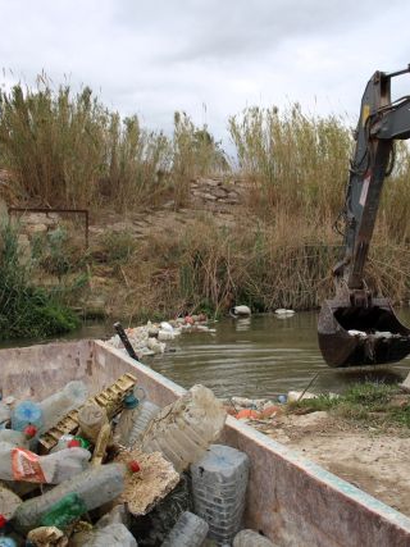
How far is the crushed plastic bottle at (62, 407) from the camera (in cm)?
382.2
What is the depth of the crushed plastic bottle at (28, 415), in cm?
342.8
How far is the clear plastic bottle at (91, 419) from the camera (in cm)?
299.0
